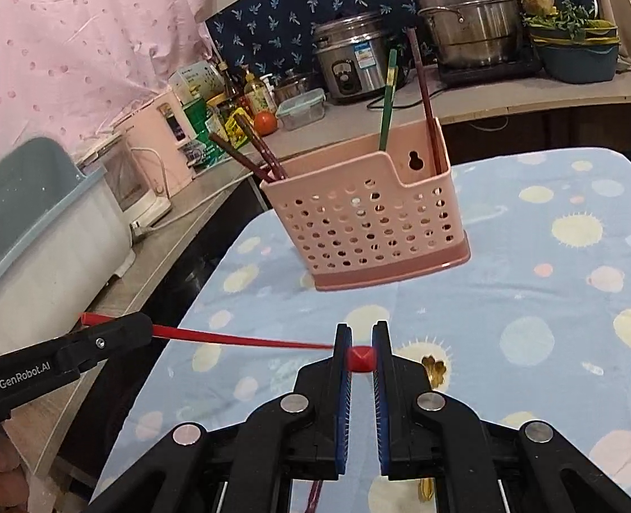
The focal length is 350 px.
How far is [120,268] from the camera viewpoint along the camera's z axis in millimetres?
559

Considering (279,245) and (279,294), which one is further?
(279,245)

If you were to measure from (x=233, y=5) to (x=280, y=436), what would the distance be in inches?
58.20

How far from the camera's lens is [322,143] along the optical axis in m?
0.766

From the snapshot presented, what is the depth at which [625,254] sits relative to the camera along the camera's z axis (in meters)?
0.244

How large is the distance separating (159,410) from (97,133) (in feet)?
2.584

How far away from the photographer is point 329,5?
3.322 ft

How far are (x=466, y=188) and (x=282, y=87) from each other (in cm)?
90.6

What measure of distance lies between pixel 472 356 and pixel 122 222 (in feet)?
1.898

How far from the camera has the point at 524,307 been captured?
268 millimetres

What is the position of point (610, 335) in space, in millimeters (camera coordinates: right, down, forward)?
(235, 67, 201)

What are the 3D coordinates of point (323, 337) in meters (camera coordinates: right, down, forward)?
(0.007, 0.084, 0.355)

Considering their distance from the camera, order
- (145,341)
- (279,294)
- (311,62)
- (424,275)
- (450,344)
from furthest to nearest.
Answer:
(311,62) → (279,294) → (424,275) → (450,344) → (145,341)

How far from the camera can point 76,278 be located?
0.461 meters

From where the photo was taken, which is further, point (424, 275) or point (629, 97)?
point (629, 97)

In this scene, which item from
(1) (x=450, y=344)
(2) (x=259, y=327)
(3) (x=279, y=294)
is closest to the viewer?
(1) (x=450, y=344)

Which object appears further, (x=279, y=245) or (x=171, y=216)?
(x=171, y=216)

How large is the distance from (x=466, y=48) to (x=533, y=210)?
23.19 inches

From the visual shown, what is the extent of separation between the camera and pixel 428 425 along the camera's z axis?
0.068 m

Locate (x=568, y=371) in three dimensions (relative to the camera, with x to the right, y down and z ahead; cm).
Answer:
(18.9, 9.1, 20.3)

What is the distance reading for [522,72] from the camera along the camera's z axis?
672mm

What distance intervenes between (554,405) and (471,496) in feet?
0.713

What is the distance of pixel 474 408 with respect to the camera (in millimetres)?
225
